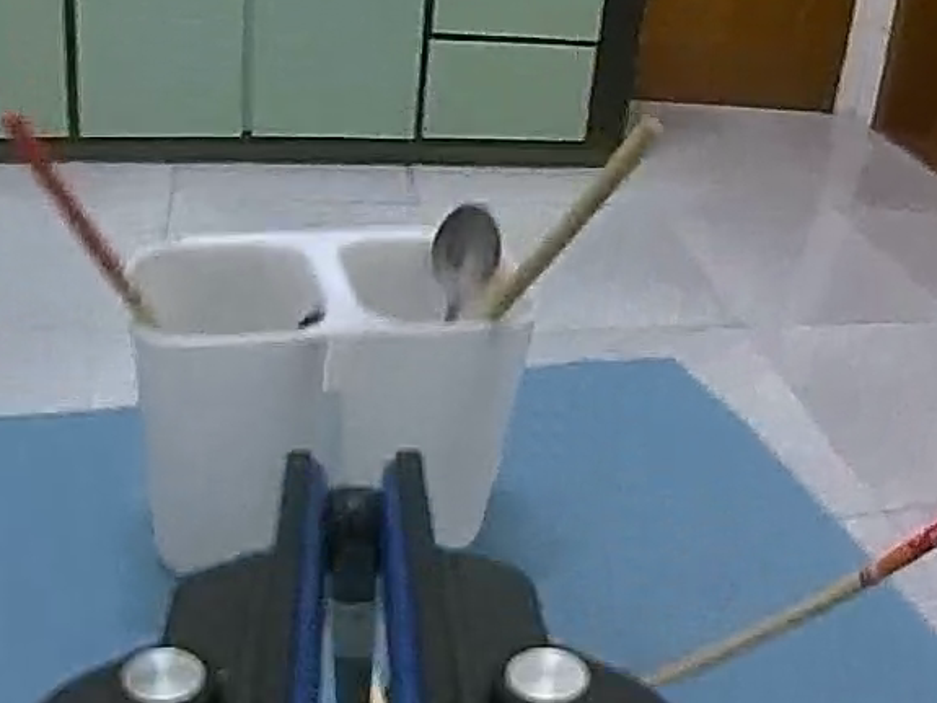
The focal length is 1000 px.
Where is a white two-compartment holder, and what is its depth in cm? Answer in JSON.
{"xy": [276, 346], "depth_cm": 33.9}
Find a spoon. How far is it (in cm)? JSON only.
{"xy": [466, 243], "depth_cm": 41.0}
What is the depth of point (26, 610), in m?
0.37
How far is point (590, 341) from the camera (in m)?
1.56
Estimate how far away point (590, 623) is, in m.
0.38
